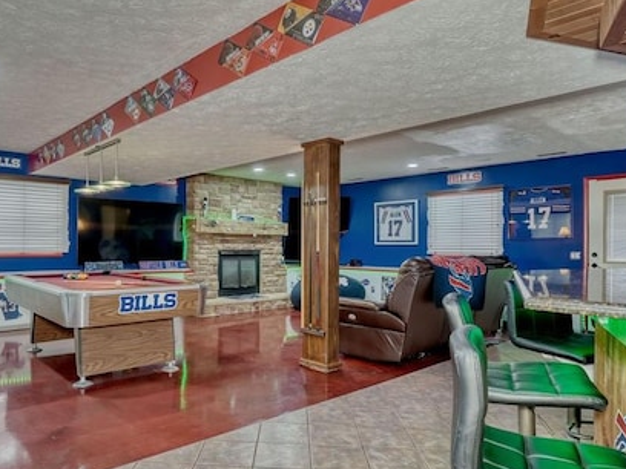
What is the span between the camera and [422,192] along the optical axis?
28.3ft

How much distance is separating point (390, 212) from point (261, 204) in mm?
2565

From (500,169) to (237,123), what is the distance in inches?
208

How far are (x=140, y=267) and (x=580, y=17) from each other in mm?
6762

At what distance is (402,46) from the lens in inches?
96.4

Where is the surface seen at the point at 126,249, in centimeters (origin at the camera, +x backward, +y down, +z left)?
(-704, 25, 313)

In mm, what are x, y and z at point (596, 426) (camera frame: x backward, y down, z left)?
(-2302, 931, -1337)

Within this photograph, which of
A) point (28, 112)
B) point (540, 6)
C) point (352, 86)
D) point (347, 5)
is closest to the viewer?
point (540, 6)

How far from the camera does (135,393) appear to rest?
139 inches

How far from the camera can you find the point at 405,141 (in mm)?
5831

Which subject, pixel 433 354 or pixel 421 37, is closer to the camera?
pixel 421 37

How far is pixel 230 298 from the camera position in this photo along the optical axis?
8126mm

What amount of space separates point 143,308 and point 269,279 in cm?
534

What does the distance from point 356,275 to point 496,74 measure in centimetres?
641

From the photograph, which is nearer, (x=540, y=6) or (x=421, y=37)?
(x=540, y=6)

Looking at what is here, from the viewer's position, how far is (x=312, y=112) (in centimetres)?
358

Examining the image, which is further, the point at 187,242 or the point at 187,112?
the point at 187,242

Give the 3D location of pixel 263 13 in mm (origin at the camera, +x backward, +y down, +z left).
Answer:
(-2560, -1261, 299)

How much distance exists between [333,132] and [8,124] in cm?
361

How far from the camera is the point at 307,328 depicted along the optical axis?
4496 millimetres

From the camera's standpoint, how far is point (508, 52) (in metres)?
2.59

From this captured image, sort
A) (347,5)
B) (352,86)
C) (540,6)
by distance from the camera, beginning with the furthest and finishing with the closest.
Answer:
1. (352,86)
2. (347,5)
3. (540,6)

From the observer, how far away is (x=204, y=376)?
4.07 metres
